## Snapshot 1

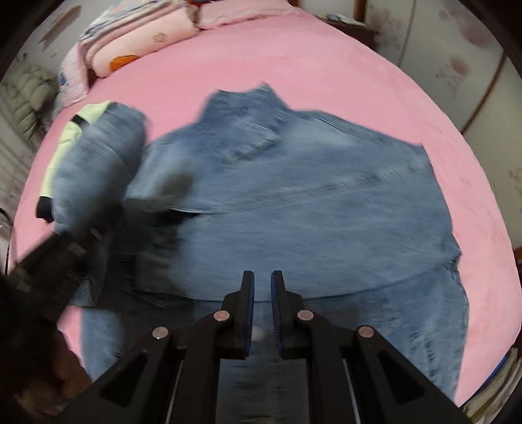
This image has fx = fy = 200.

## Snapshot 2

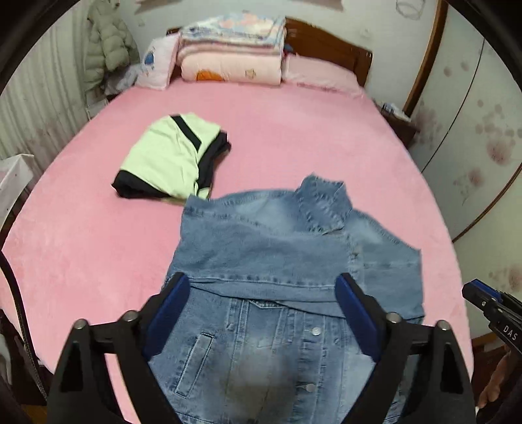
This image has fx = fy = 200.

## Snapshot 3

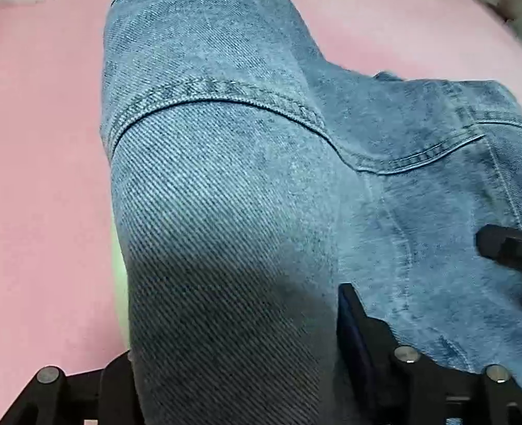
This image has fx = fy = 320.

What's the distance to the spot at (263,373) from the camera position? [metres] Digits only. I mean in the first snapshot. 0.163
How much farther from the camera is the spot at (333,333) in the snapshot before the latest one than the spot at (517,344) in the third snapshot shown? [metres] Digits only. 0.177
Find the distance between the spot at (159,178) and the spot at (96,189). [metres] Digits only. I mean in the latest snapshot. 0.244
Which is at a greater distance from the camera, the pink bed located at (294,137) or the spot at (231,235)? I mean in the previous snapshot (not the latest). pink bed located at (294,137)
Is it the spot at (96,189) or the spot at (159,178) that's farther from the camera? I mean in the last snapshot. spot at (96,189)
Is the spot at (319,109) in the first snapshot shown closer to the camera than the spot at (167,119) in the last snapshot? no
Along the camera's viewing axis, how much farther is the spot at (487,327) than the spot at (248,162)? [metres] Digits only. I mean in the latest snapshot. 0.070
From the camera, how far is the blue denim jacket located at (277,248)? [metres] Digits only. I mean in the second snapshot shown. 0.411
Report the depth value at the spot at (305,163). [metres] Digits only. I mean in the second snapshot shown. 0.593
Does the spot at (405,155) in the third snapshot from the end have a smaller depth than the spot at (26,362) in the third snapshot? no
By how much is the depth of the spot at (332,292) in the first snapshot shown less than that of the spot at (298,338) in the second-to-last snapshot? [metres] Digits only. 0.107
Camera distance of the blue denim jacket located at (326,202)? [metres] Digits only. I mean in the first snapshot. 0.239
